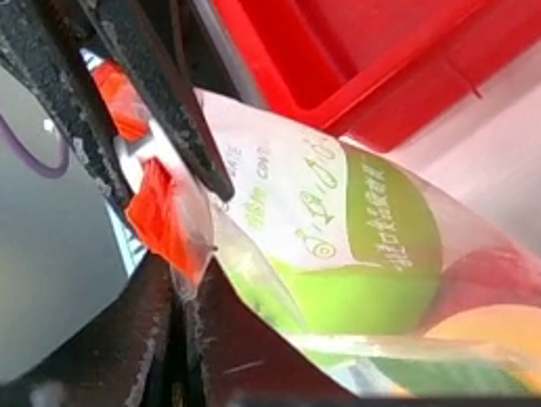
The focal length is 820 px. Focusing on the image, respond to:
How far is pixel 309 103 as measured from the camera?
0.388 meters

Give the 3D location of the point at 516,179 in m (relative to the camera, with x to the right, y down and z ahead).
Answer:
(0.110, -0.011, 0.384)

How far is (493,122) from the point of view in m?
0.397

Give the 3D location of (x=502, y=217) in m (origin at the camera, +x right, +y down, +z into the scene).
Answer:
(0.103, 0.006, 0.383)

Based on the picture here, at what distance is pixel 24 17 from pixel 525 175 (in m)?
0.295

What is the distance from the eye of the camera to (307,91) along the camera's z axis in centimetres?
40.0

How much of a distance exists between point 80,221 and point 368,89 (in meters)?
0.267

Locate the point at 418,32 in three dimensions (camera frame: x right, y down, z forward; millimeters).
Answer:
(60, -71, 345)

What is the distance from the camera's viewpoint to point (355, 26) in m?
0.454

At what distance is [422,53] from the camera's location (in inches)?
13.49

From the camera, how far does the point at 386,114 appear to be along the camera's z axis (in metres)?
0.378

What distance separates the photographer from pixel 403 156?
0.419m

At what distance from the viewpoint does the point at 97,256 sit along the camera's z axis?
1.737ft

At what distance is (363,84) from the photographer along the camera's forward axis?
0.348 m

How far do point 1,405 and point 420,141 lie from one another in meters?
0.389

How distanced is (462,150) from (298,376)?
32.9cm
